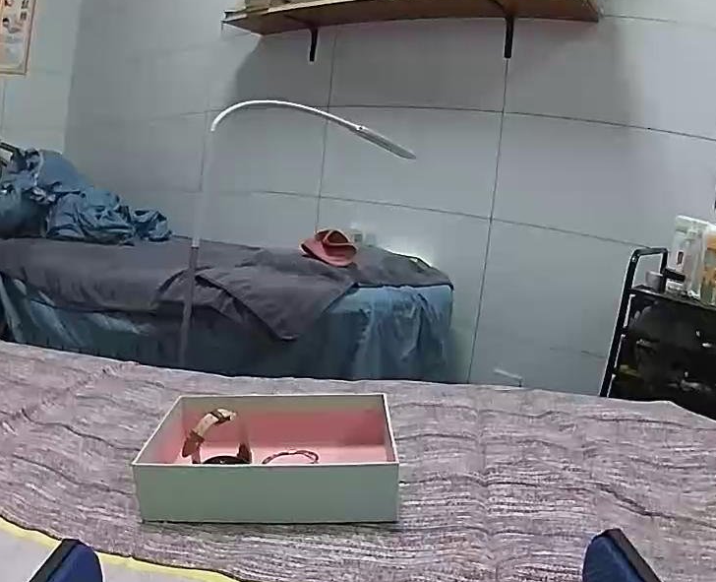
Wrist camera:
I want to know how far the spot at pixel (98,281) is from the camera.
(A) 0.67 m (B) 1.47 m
(B)
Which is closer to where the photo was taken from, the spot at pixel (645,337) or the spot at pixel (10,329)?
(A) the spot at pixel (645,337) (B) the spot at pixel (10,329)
(A)
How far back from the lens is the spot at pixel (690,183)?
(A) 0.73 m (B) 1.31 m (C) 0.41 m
(B)
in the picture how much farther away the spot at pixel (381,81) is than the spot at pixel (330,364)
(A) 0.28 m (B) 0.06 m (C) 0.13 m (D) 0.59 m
(D)
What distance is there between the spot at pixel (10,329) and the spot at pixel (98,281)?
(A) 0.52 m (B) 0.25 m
(A)
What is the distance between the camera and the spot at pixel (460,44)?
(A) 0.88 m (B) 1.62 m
(B)
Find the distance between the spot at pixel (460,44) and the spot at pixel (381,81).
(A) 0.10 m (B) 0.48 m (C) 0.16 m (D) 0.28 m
(D)
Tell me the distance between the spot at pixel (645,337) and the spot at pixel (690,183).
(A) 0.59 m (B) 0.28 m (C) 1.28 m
(A)
